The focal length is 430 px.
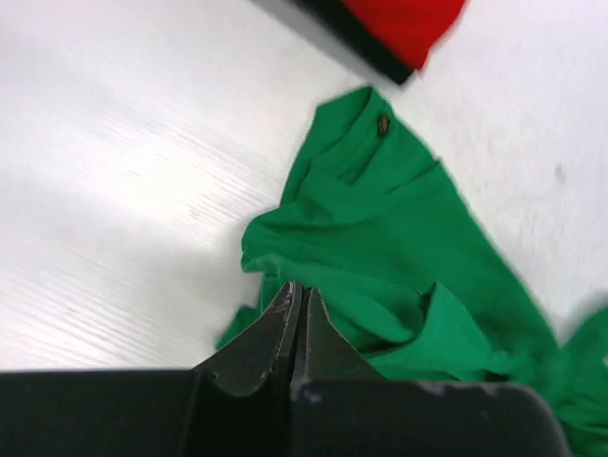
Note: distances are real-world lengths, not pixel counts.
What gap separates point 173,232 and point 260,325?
0.241 m

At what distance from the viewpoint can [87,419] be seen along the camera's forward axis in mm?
31

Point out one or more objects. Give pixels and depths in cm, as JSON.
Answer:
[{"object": "green t-shirt", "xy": [406, 264], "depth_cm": 34.6}]

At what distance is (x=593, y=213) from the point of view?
44.0 centimetres

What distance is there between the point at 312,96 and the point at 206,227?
0.137 metres

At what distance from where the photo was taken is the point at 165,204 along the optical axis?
1.068 ft

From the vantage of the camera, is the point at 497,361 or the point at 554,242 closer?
the point at 497,361

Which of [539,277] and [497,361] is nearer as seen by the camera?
[497,361]

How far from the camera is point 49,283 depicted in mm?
305

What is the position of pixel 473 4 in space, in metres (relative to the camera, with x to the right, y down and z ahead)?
(0.157, -0.207, 0.398)

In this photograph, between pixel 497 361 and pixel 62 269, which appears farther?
pixel 497 361

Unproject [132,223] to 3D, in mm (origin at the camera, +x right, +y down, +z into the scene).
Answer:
(-127, -4, 320)

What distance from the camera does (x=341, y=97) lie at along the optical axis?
1.178 ft

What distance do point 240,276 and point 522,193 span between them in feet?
0.932

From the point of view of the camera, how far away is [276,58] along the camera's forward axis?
34.8cm

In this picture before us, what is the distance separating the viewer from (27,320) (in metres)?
0.301

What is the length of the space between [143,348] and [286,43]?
0.263 metres

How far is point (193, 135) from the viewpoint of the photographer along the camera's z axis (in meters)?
0.331
